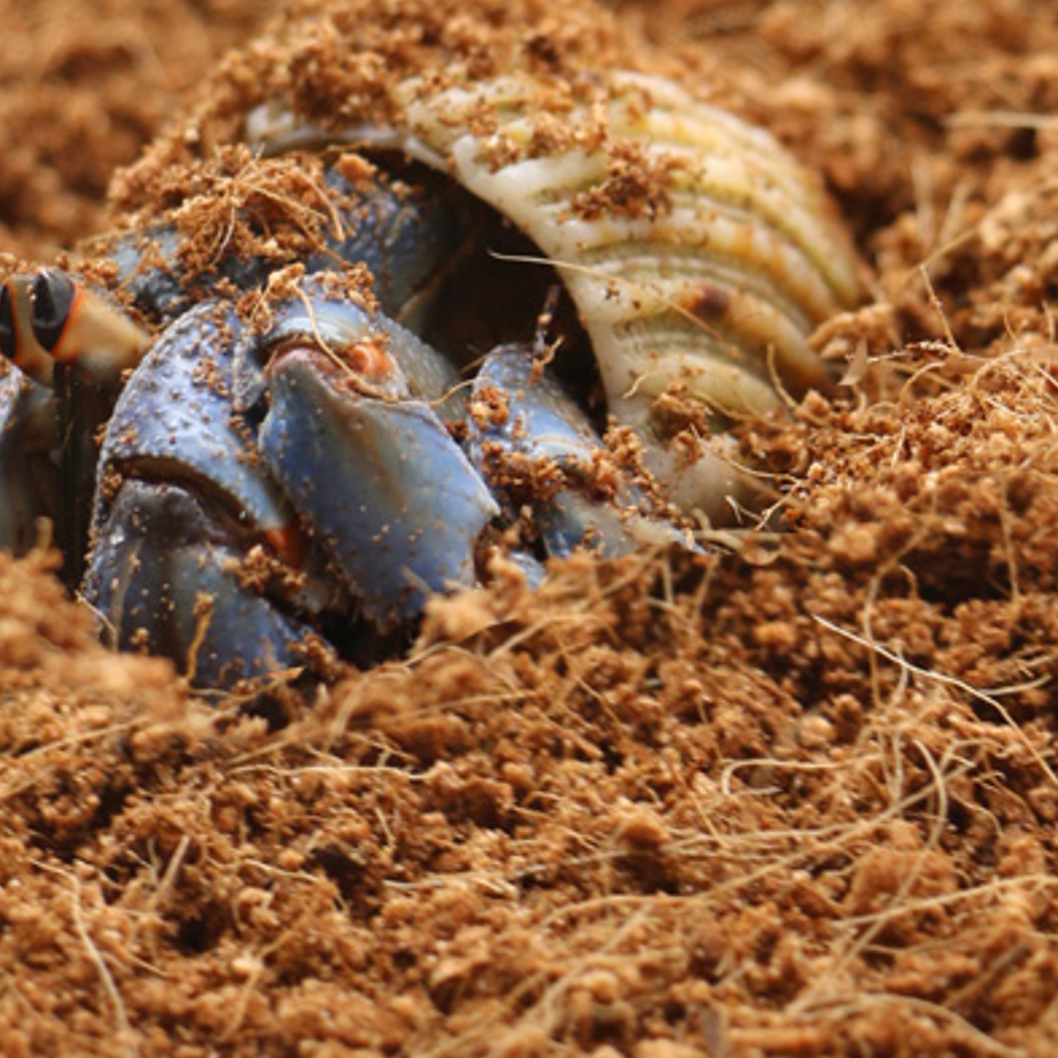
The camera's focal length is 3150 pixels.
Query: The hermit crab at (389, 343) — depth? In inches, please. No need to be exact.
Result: I'd say 8 inches.
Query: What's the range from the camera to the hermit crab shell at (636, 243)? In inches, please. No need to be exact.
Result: Estimated at 8 inches.
